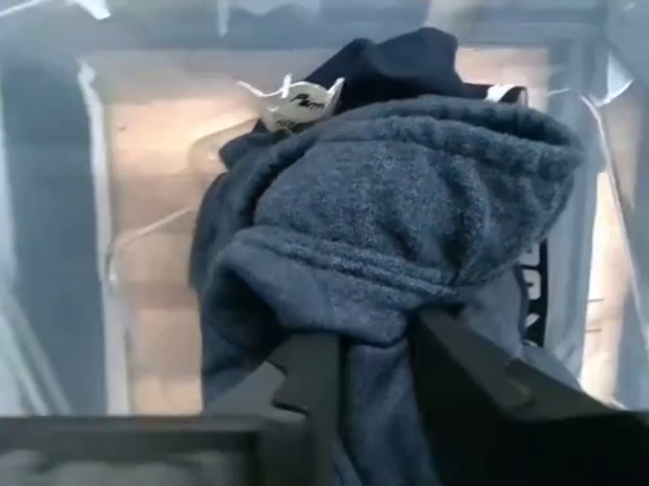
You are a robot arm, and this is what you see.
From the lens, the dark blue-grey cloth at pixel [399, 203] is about 9.3 centimeters away.
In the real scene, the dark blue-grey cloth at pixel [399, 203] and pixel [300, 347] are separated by 3.6 centimeters, point to point.
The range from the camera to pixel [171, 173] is 23.1 centimeters.
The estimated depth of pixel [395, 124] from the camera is 9.9 centimeters.
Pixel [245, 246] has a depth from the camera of 9.7 centimeters.
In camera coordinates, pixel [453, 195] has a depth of 9.6 centimeters.
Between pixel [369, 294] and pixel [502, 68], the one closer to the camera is pixel [369, 294].
